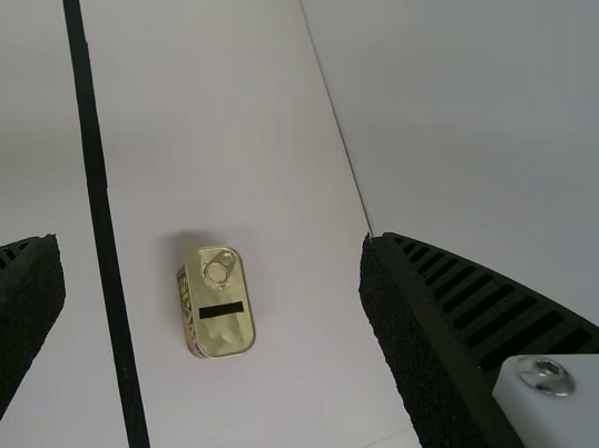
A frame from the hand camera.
Does a 10 centimeters opening suffice to grasp the SPAM tin across its width?
(A) Yes
(B) No
(A) Yes
How far into the scene is the SPAM tin, counting from the camera?
(A) 39 centimeters
(B) 58 centimeters
(A) 39 centimeters
Determine the length of the SPAM tin.
(A) 20 centimeters
(B) 10 centimeters
(C) 5 centimeters
(B) 10 centimeters
